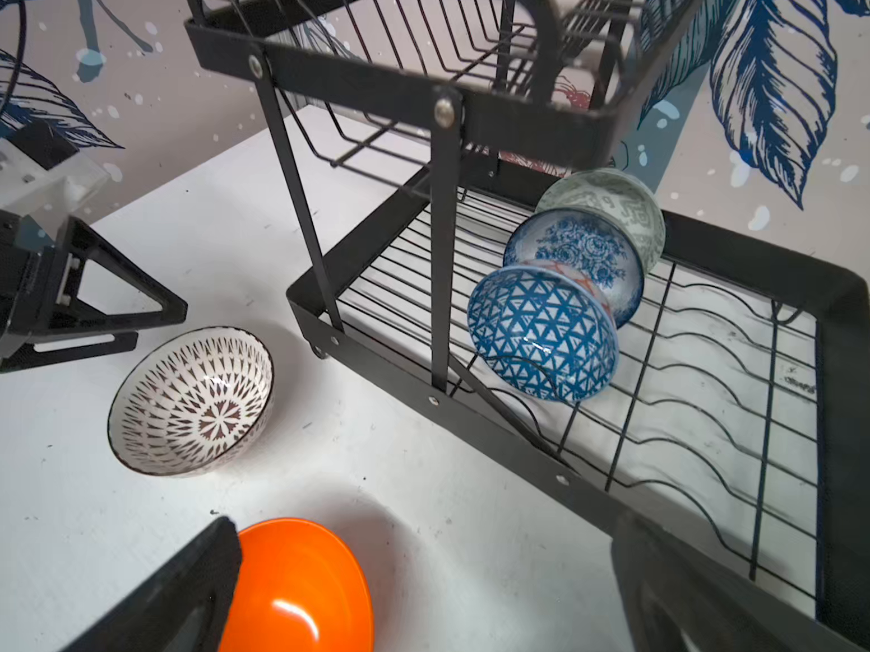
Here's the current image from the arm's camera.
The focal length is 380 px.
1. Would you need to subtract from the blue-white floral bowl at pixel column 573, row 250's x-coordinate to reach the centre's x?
Yes.
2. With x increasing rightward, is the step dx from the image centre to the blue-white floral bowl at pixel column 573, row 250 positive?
Yes.
